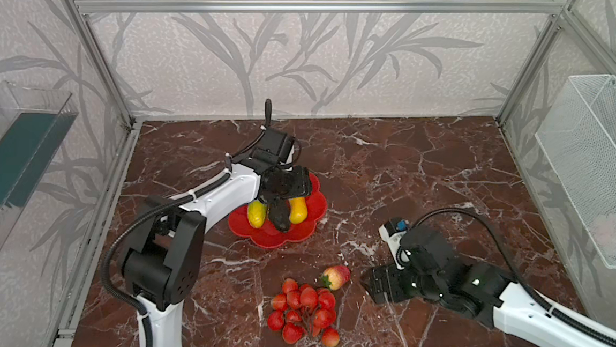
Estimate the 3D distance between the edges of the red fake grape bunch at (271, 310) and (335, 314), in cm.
14.2
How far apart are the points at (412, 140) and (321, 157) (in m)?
0.285
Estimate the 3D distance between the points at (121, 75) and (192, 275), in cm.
80.4
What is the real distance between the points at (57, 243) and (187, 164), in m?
0.368
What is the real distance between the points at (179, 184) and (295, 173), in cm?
38.1
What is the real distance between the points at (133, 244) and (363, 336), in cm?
54.0
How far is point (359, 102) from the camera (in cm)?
123.8
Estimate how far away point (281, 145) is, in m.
0.785
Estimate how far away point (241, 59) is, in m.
1.115
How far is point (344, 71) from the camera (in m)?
1.153
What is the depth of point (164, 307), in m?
0.529
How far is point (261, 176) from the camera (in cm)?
70.2
